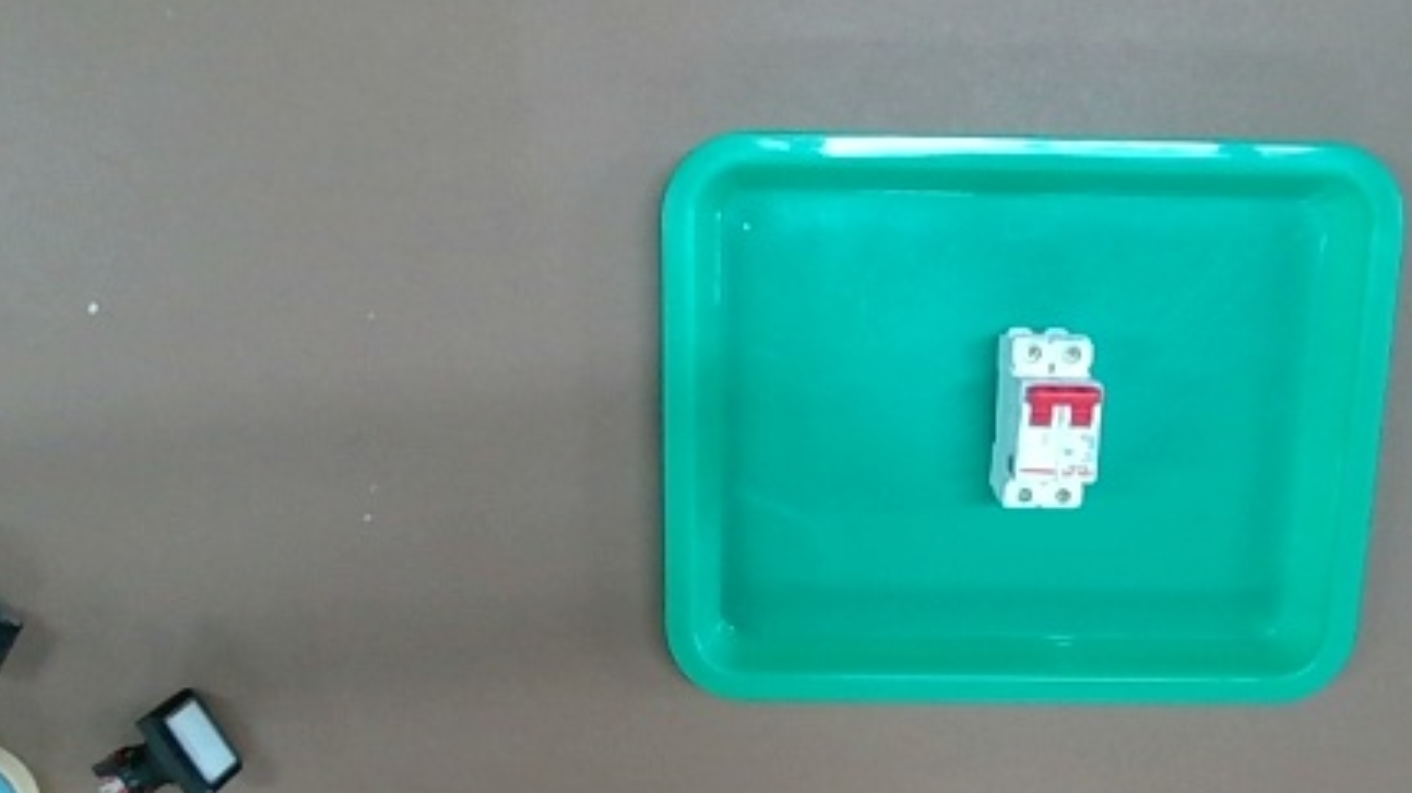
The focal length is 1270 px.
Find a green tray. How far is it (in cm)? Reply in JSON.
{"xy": [846, 276], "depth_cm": 59.3}
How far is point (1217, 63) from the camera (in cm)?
57.0
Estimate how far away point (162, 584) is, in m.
0.62
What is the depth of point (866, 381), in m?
0.60
